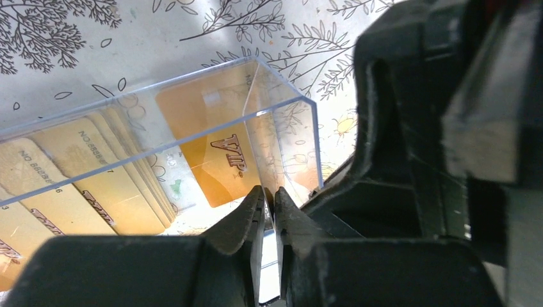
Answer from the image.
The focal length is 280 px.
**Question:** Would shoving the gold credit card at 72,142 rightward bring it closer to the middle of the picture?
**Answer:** yes

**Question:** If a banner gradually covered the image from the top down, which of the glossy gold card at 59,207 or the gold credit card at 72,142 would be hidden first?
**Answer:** the gold credit card

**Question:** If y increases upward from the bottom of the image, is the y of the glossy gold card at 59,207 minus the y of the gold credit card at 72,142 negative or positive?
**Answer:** negative

